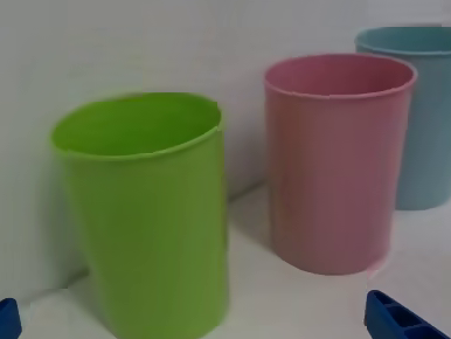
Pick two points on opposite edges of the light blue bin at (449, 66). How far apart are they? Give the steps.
Physical size: about 26.4 cm
Edges: (417, 26), (417, 208)
Size in the image = 208 - 26 = 182 px
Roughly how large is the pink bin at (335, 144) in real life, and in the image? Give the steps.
Physical size: about 26.6 cm
Edges: (341, 54), (341, 274)
Size in the image = 274 - 54 = 220 px
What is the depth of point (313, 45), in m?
0.70
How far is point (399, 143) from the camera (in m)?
0.49
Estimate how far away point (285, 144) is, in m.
0.49
